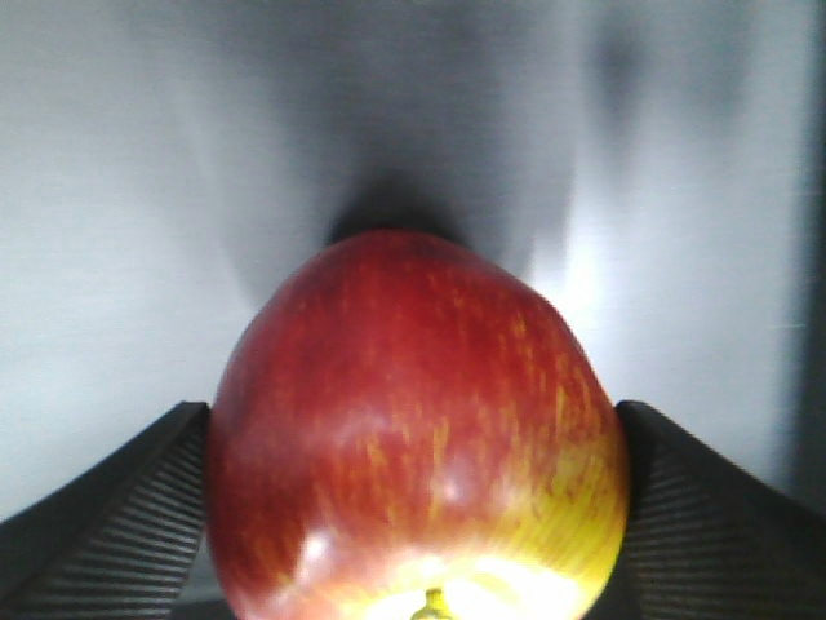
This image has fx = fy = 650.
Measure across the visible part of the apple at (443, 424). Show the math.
Real size ~ 6.7 cm
Edges: (211, 424), (618, 424)
Size in the image = 618 - 211 = 407 px
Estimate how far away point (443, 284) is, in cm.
10.6
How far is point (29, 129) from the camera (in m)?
0.147
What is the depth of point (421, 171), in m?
0.147
